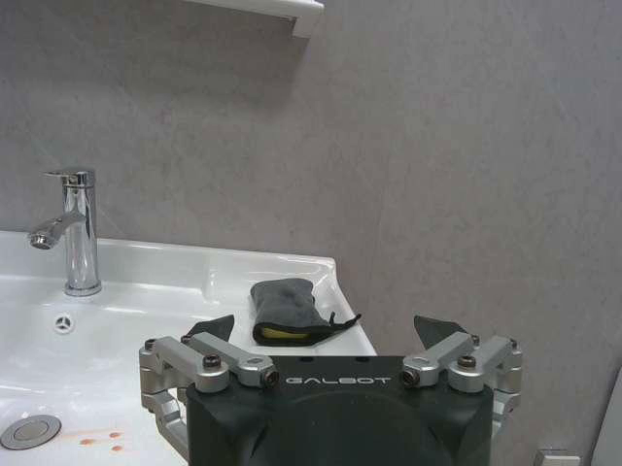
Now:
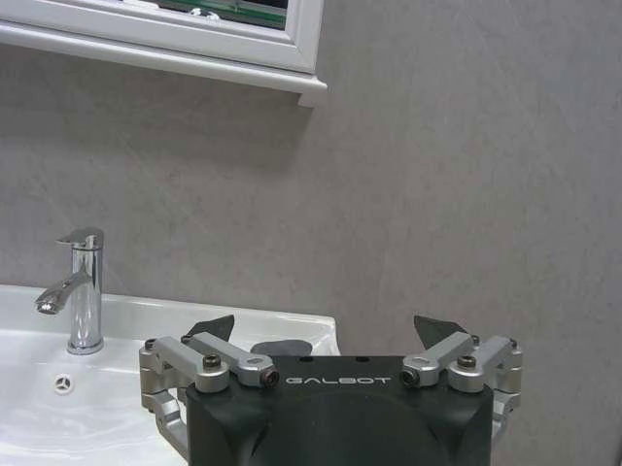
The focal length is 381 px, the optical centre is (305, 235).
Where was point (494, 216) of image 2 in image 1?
[495, 152]
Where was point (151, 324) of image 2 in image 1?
[149, 268]
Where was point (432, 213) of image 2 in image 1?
[433, 150]
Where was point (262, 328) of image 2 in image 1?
[262, 268]
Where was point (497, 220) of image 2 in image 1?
[498, 157]
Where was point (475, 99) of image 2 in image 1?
[478, 28]
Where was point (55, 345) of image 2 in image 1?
[53, 287]
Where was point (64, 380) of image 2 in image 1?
[64, 319]
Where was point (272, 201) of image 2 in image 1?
[268, 139]
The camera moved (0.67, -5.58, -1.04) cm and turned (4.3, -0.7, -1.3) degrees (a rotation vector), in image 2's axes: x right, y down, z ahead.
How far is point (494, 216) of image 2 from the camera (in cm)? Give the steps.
Match in image 1: (495, 152)
Lens distortion: small
With the camera's turn undone = (495, 152) rotated by (-4.3, 0.7, 1.3) degrees = (500, 185)
Shift in y = 185 − 216 = -31 px
Pixels from centre = 185 − 235 = -50 px
Depth = (focal length × move down − pixels from centre × move ahead) / shift = (381 × (-5.58) − (-50) × (-1.04)) / (-31) = (-2125.98 − 52) / (-31) = -2177.98 / (-31) = 70.3 cm
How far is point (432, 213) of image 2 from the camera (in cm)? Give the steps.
Match in image 1: (433, 150)
Lens distortion: small
With the camera's turn undone = (433, 150) rotated by (-4.3, 0.7, 1.3) degrees = (438, 182)
Shift in y = 182 − 213 = -31 px
Pixels from centre = 182 − 235 = -53 px
Depth = (focal length × move down − pixels from centre × move ahead) / shift = (381 × (-5.58) − (-53) × (-1.04)) / (-31) = (-2125.98 − 55.12) / (-31) = -2181.1 / (-31) = 70.4 cm
